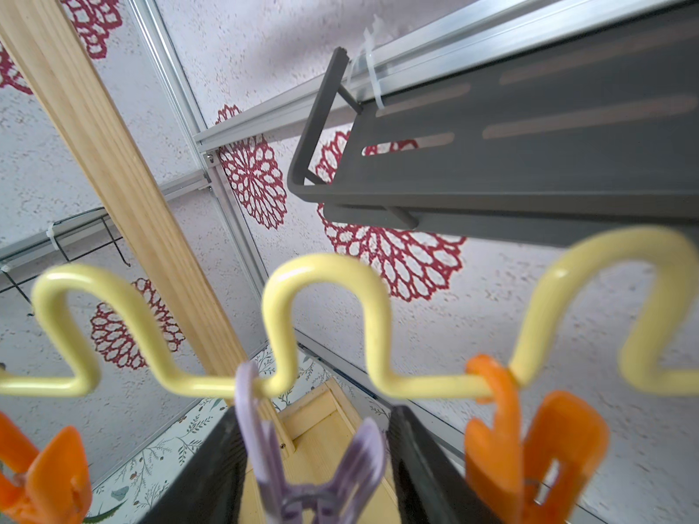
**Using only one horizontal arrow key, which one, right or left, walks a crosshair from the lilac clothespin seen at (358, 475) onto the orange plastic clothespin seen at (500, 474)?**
right

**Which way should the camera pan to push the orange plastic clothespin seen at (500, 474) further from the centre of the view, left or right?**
left

